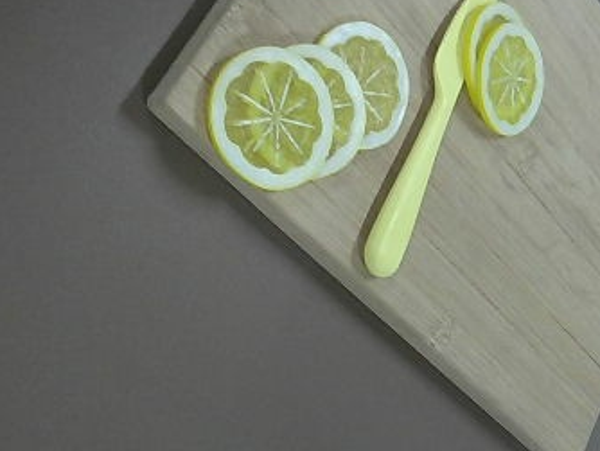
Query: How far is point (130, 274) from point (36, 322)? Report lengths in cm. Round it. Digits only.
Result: 4
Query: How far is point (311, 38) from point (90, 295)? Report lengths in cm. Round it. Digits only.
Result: 15
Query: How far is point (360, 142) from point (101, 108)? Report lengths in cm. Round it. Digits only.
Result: 11
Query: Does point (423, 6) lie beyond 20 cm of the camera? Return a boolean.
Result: True
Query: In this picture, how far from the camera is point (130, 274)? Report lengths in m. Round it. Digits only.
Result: 0.34
